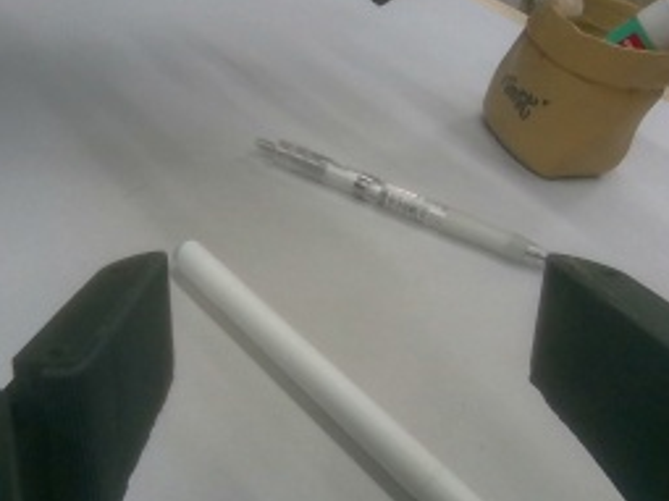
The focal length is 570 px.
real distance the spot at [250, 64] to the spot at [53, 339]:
30.7 centimeters
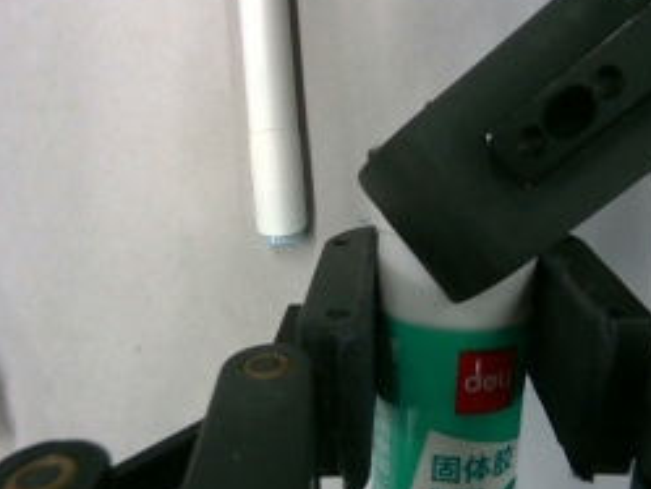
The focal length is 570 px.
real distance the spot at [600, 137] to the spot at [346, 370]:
4.2 centimeters
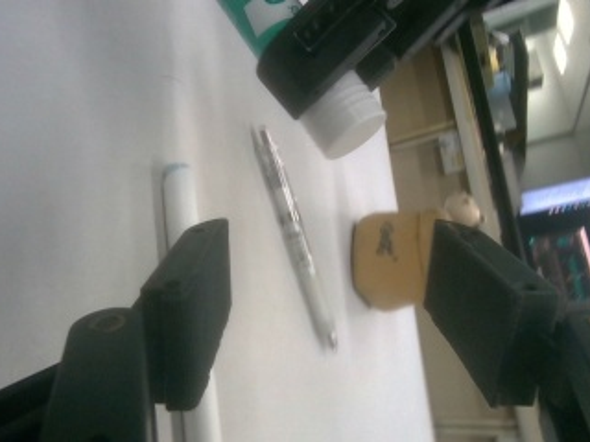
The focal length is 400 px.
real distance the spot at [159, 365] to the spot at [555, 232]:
204.9 centimeters
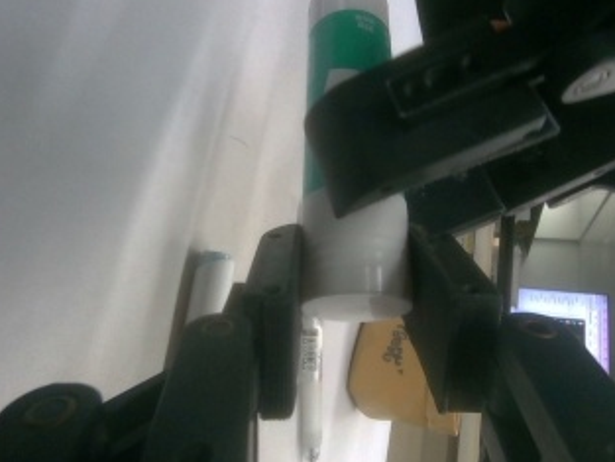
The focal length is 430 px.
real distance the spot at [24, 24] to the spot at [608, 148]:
14.5 centimeters
